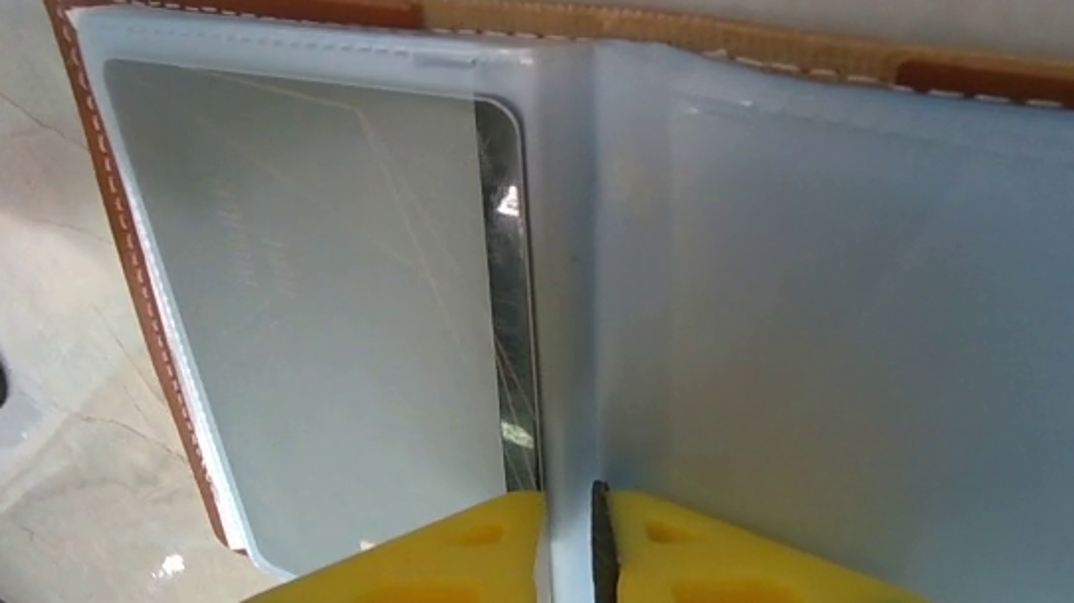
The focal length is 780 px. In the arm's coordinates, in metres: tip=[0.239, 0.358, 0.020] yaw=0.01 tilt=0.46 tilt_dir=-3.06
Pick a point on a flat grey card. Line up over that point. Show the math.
Flat grey card: at (314, 274)
Going straight down, the gripper lands at: (573, 530)
Gap right in the picture ≈ -0.032 m
Gap up in the picture ≈ 0.028 m
Picture right, in the arm's axes = (cos(yaw), sin(yaw)) = (cos(0.01), sin(0.01)) = (1.000, 0.010)
Picture up, in the arm's axes = (-sin(yaw), cos(yaw)) = (-0.010, 1.000)
Move = gap right · picture right + gap up · picture up = -0.032 · (1.000, 0.010) + 0.028 · (-0.010, 1.000) = (-0.032, 0.028) m
Goal = tip + move = (0.239, 0.358) + (-0.032, 0.028) = (0.207, 0.386) m
Distance to move = √((-0.032)² + 0.028²) = 0.043 m
Lined up before the move (within 0.02 m)? 0.043 ≥ 0.02, so no
